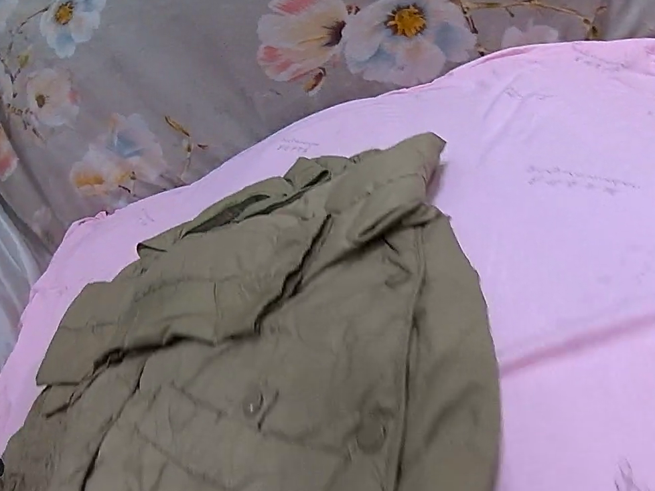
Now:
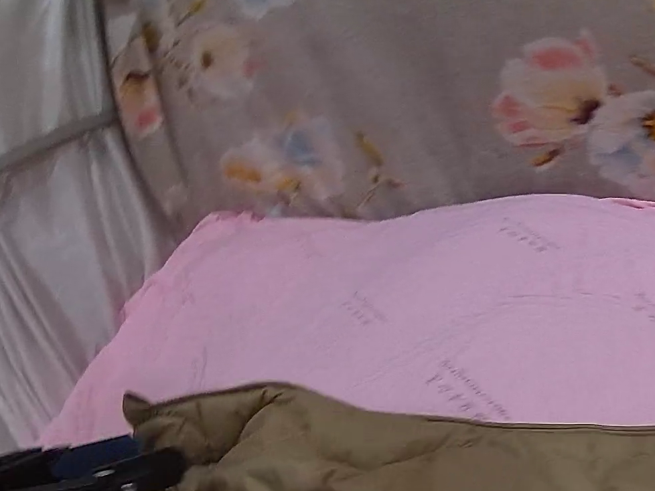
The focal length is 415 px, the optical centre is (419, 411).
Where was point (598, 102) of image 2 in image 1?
[343, 23]
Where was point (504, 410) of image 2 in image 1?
hidden
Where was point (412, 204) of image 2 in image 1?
[220, 157]
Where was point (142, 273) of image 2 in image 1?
[28, 288]
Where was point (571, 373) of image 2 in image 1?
hidden
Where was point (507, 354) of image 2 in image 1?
hidden
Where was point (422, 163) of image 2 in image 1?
[219, 122]
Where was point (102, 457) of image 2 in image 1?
moved
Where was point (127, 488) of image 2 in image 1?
moved
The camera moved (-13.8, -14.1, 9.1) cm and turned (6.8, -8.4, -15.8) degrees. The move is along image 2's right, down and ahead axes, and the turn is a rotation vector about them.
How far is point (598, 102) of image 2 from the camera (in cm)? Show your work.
Match in image 1: (343, 23)
Lens distortion: too large to triangulate
Depth ≈ 42.4 cm
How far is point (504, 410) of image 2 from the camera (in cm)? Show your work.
Match in image 1: hidden, so can't triangulate
Depth ≈ 30.9 cm
